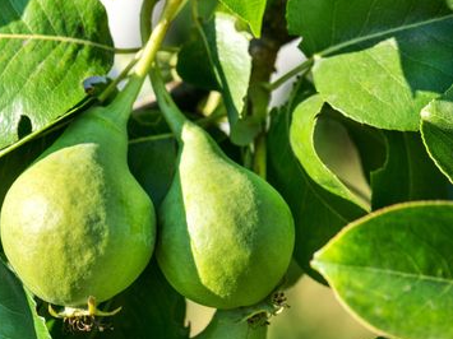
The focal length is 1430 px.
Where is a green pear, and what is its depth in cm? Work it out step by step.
Pixel: (220, 223)
Opposite edges: (156, 78), (248, 305)
Size in the image = √((248 − 156)² + (305 − 78)²) = 245 px
Physical size ≈ 6.0 cm
Distance = focal length × physical size / size in the image = 1430 × 6.0 / 245 = 35.0 cm
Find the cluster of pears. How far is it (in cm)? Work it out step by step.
Pixel: (118, 217)
Opposite edges: (5, 201), (291, 235)
Size in the image = √((291 − 5)² + (235 − 201)²) = 288 px
Physical size ≈ 7.0 cm
Distance = focal length × physical size / size in the image = 1430 × 7.0 / 288 = 34.8 cm
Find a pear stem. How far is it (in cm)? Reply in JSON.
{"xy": [155, 40], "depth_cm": 39.2}
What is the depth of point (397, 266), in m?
0.31
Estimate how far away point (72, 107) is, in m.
0.38
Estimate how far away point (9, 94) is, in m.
0.38
